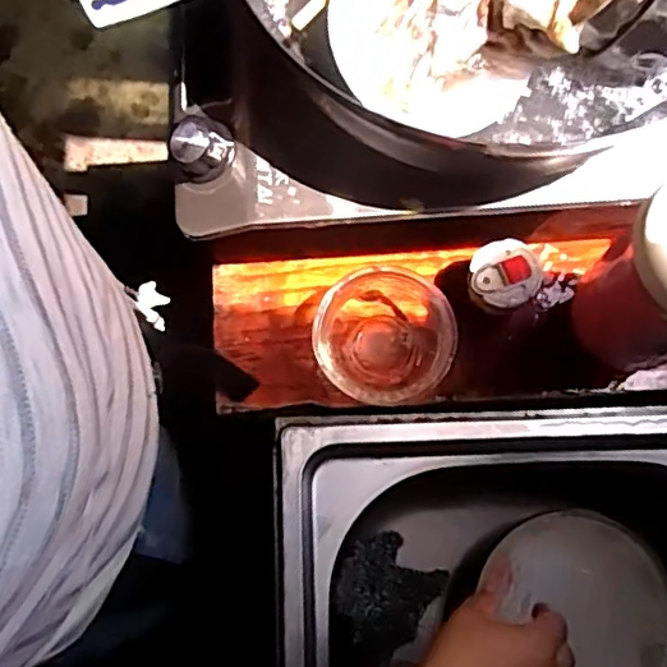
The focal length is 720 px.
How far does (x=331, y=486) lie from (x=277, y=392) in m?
0.08

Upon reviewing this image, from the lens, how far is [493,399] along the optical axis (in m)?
0.51

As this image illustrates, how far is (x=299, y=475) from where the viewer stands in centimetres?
50.7

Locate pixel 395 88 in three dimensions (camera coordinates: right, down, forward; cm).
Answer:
(3.6, -14.1, 41.9)

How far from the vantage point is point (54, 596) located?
0.32 metres

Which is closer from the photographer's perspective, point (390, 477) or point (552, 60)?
point (552, 60)

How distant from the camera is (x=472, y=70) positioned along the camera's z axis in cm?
43.2

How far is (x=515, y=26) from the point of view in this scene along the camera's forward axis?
41.1 centimetres

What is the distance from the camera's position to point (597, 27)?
1.318ft

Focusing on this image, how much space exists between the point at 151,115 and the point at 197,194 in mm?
1023

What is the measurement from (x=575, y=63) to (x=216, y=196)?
232 mm

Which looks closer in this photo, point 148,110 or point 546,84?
point 546,84

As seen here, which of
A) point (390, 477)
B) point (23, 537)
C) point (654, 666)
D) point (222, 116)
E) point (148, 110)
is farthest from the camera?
point (148, 110)

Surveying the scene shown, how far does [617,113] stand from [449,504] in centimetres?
37.1

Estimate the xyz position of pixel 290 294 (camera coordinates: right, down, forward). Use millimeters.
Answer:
(-31, -28, 529)

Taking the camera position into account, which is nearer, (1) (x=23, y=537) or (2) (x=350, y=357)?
(1) (x=23, y=537)

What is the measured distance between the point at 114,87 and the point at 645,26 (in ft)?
4.03

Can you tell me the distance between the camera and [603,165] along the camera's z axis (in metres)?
0.46

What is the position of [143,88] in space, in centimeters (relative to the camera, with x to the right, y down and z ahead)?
(-37.0, -47.7, 141.0)

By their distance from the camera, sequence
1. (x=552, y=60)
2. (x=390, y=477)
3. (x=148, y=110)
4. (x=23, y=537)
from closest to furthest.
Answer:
(x=23, y=537) < (x=552, y=60) < (x=390, y=477) < (x=148, y=110)

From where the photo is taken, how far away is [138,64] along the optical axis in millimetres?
1428

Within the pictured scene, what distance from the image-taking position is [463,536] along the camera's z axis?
66.0 cm

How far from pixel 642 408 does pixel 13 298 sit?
43.7 centimetres
